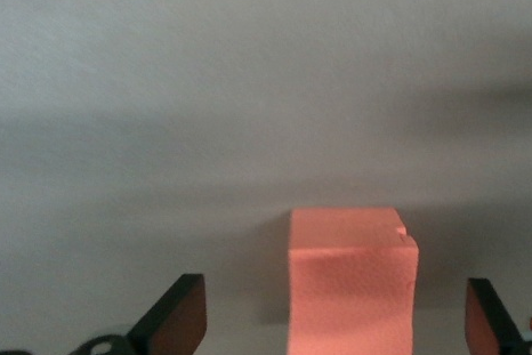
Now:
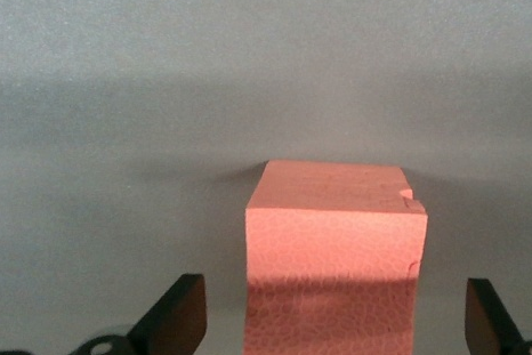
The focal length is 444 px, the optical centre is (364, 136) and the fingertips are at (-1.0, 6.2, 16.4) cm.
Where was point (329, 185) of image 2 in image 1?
[343, 227]
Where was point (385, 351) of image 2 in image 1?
[392, 349]
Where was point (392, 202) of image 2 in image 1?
[391, 238]
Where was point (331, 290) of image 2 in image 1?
[351, 306]
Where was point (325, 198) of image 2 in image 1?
[342, 237]
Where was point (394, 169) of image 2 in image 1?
[390, 210]
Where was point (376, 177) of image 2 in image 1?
[377, 218]
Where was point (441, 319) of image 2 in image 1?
[432, 326]
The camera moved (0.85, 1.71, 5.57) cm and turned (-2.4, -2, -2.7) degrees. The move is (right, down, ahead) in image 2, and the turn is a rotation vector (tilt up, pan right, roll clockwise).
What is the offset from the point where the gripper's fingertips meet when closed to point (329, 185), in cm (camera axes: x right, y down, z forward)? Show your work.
Same point in image 1: (343, 227)
Lens distortion: small
With the camera's turn undone = (343, 227) rotated by (2.4, 2, 2.7) degrees = (355, 207)
Shift in x = 355 - 329 = 26 px
Pixels from centre = 355 - 364 = -9 px
Depth = (focal length × move right - pixels from centre × move ahead) / shift = (444 × 0.85 - (-9) × 5.57) / 26 = (377.4 - (-50.13)) / 26 = 427.53 / 26 = 16.4 cm
Right of the camera = (x - centre x) × depth / focal length = (329 - 364) × 16.4 / 444 = -1.3 cm
Down from the camera = (y - centre y) × depth / focal length = (185 - 136) × 16.4 / 444 = 1.8 cm
From the fingertips = (right, down, depth) - fingertips = (-1.3, 1.8, 16.4) - (-1.0, 6.2, 16.4) = (-0.3, -4.4, 0.0) cm
Between the fingers? no
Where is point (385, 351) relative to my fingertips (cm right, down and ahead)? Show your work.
Same point in image 1: (392, 349)
Lens distortion: small
With the camera's turn undone = (392, 349) rotated by (2.4, 2, 2.7) degrees = (397, 328)
Shift in y = 328 - 351 = -23 px
Pixels from centre = 328 - 136 = 192 px
Depth = (focal length × move down - pixels from centre × move ahead) / shift = (444 × 1.71 - 192 × 5.57) / (-23) = (759.24 - 1069.44) / (-23) = -310.2 / (-23) = 13.5 cm
Right of the camera = (x - centre x) × depth / focal length = (385 - 364) × 13.5 / 444 = 0.6 cm
Down from the camera = (y - centre y) × depth / focal length = (351 - 136) × 13.5 / 444 = 6.5 cm
From the fingertips = (right, down, depth) - fingertips = (0.6, 6.5, 13.5) - (-1.0, 6.2, 16.4) = (1.6, 0.3, -2.9) cm
Between the fingers? maybe
